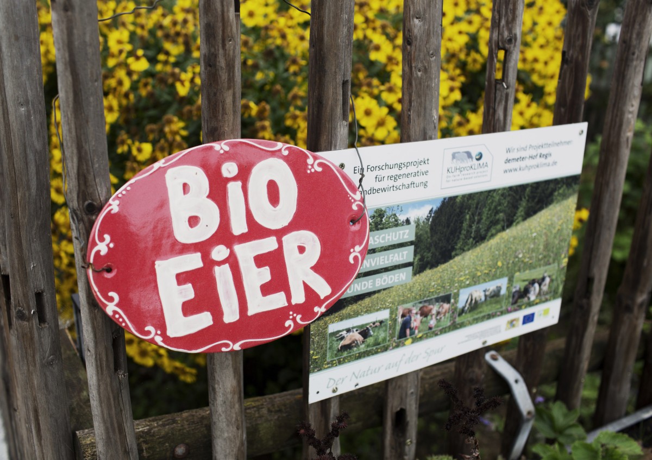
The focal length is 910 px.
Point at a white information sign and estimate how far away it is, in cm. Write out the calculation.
Location: (451, 252)
Opposite edges: (308, 398), (578, 123)
Span in pixels = sqrt((578 - 308)^2 + (398 - 123)^2) = 385 px
Actual span ≈ 50.3 cm
Distance from the camera = focal length * actual span / span in pixels = 910 * 50.3 / 385 = 118.9 cm
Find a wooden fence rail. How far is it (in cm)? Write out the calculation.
Location: (290, 404)
Opposite edges: (79, 455), (642, 354)
Span in pixels = sqrt((642 - 79)^2 + (455 - 354)^2) = 572 px
Actual span ≈ 75.9 cm
Distance from the camera = focal length * actual span / span in pixels = 910 * 75.9 / 572 = 120.8 cm
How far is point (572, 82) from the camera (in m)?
1.262
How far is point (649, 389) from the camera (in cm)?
154.5
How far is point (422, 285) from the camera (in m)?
1.181
